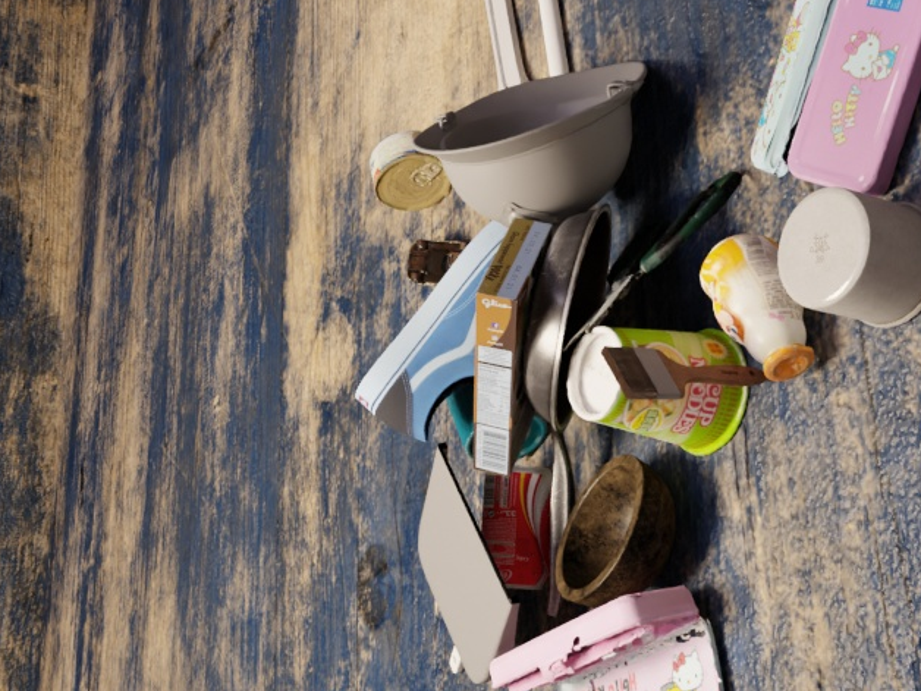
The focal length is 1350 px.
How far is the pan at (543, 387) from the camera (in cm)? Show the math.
Endpoints: (603, 207), (546, 614)
True size ≈ 33.8 cm
Size in pixels = √((603 − 546)² + (614 − 207)²) = 411 px
Distance from the camera = focal length × true size / size in pixels = 1350 × 33.8 / 411 = 111.0 cm
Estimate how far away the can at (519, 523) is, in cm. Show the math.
Endpoints: (515, 471), (514, 590)
True size ≈ 10.4 cm
Size in pixels = √((515 − 514)² + (590 − 471)²) = 119 px
Distance from the camera = focal length × true size / size in pixels = 1350 × 10.4 / 119 = 118.0 cm
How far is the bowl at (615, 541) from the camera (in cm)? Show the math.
Endpoints: (615, 456), (615, 598)
True size ≈ 11.0 cm
Size in pixels = 598 − 456 = 142 px
Distance from the camera = focal length × true size / size in pixels = 1350 × 11.0 / 142 = 104.6 cm
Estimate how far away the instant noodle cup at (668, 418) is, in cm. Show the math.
Endpoints: (567, 390), (748, 390)
True size ≈ 13.6 cm
Size in pixels = 748 − 567 = 181 px
Distance from the camera = focal length × true size / size in pixels = 1350 × 13.6 / 181 = 101.4 cm
